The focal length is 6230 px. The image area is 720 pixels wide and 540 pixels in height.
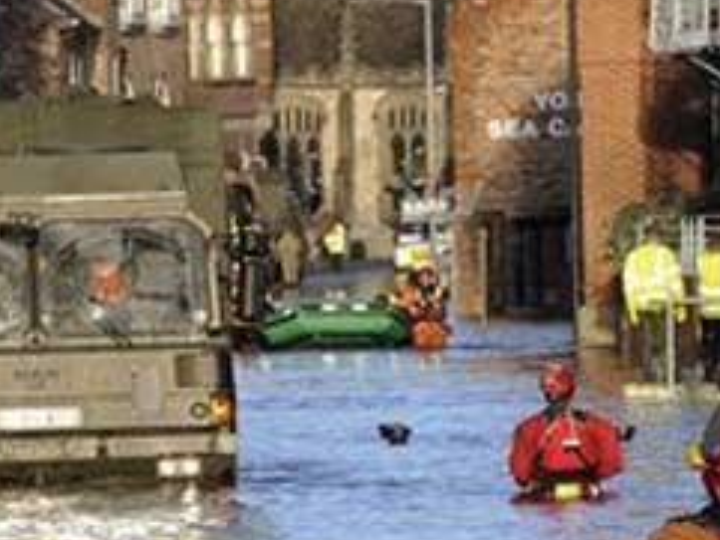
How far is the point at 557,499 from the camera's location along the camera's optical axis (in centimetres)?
4027

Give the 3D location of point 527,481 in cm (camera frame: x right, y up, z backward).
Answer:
(109, -138, -4064)

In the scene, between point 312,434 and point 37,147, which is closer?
point 37,147

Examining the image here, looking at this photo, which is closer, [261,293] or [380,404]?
[261,293]

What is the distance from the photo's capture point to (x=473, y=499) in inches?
1611

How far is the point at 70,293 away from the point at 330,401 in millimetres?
23048

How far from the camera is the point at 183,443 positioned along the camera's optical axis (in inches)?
1630

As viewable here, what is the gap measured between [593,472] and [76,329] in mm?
3650

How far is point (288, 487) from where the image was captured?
42.7 m

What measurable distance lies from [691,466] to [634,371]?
30.0m

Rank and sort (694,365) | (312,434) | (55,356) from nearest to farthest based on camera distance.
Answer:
1. (55,356)
2. (312,434)
3. (694,365)

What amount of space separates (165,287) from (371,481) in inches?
116

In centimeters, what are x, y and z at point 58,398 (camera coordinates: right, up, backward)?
(-200, -85, -4133)

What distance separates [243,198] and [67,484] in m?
11.3

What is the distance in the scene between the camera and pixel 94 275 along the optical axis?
4175cm

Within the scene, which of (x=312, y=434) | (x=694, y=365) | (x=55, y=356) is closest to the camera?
(x=55, y=356)

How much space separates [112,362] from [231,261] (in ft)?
6.72

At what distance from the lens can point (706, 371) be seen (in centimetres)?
6952

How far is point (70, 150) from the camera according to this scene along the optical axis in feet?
143

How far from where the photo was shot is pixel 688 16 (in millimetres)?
78559

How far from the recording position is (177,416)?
41477mm

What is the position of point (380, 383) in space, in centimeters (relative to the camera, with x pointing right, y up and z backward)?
(24, -129, -7097)
